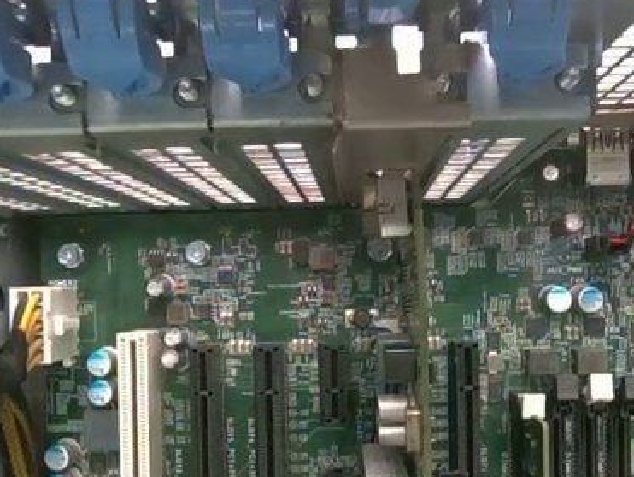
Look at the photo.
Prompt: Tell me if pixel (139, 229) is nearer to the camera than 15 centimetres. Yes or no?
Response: no

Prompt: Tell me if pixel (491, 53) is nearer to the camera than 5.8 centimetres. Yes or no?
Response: no

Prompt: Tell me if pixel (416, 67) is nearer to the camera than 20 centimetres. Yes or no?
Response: yes

